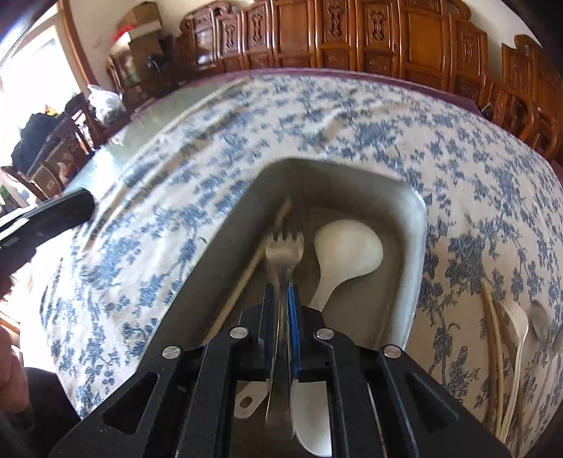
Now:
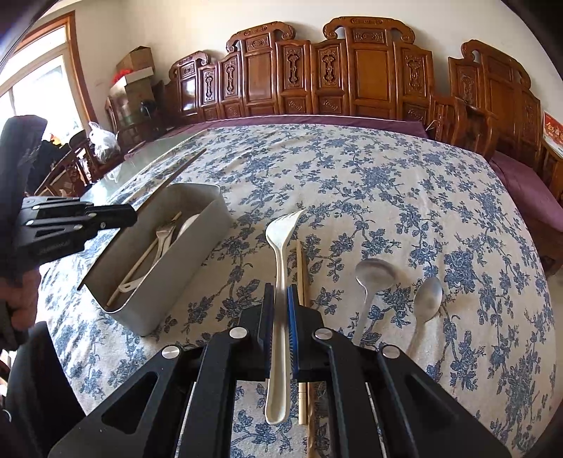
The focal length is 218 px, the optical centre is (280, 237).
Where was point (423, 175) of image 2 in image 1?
[531, 188]
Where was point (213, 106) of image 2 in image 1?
[236, 57]
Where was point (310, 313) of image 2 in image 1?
on the gripper
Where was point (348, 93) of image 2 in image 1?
[399, 56]
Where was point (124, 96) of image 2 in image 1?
[127, 53]
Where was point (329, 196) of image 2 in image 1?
[486, 207]
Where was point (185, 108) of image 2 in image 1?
[199, 61]
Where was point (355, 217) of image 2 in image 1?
[515, 243]
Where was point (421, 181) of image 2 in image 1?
[534, 196]
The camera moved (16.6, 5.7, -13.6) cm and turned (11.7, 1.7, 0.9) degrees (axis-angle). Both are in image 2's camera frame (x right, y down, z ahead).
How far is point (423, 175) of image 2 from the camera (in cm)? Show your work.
Match in image 1: (531, 188)
Lens distortion: too large to triangulate
Depth ≈ 32.6 cm
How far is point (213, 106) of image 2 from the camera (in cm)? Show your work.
Match in image 1: (236, 57)
Lens distortion: too large to triangulate
Depth ≈ 139.0 cm
